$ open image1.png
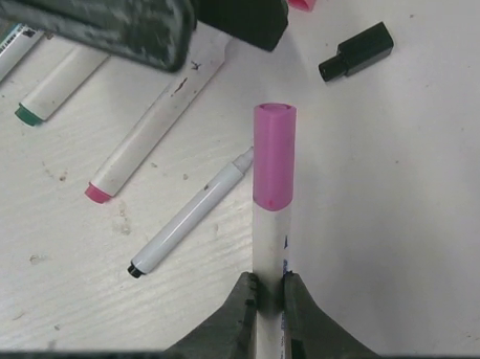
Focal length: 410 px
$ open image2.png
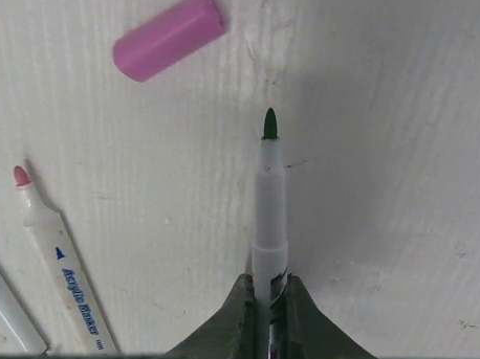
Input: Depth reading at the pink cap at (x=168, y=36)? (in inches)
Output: Roughly 4.2 inches
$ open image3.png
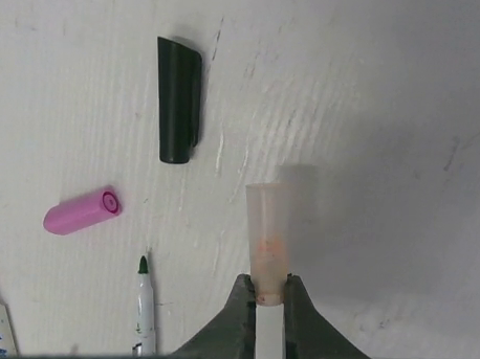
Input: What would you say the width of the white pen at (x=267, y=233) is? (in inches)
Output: Roughly 0.5 inches
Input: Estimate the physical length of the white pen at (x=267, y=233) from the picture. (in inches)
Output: Roughly 1.6 inches
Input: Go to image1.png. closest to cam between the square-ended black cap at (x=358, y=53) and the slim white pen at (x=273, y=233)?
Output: The slim white pen
